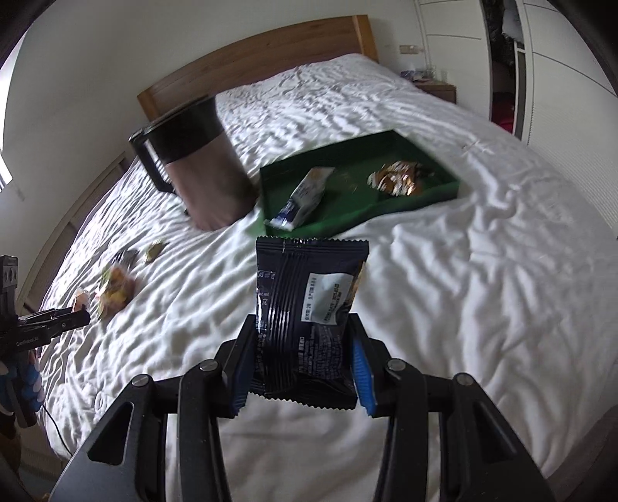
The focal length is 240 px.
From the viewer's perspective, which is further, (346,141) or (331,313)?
(346,141)

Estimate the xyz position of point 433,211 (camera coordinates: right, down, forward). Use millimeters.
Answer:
(186, -66, 293)

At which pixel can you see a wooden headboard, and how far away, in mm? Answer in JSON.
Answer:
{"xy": [250, 57], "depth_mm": 1208}

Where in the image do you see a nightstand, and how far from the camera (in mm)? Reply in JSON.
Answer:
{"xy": [436, 91], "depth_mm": 1158}

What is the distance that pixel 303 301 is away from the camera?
0.105 m

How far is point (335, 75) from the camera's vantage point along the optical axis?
3.442 feet

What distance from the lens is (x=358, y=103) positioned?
66.7cm

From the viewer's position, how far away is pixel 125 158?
5.423ft

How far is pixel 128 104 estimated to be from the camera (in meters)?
1.287

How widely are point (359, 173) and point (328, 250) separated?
340 mm

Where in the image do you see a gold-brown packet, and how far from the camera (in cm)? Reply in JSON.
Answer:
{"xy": [397, 178], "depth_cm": 31.3}

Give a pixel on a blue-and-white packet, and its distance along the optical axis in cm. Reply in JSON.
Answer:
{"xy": [305, 196], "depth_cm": 33.5}

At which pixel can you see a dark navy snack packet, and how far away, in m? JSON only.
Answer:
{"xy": [297, 305], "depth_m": 0.104}

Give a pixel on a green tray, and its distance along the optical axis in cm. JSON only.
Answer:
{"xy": [345, 224], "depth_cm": 31.0}

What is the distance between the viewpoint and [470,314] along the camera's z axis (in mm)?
197

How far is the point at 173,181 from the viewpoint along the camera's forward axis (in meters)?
0.370

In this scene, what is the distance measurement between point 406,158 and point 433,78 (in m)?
1.703

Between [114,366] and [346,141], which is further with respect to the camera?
[346,141]

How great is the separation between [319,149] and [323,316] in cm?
42.0

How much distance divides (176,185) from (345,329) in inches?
15.73

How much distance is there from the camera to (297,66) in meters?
1.214

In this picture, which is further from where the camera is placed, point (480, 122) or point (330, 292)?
point (480, 122)

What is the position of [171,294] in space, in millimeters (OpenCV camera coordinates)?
(-197, 55, 317)
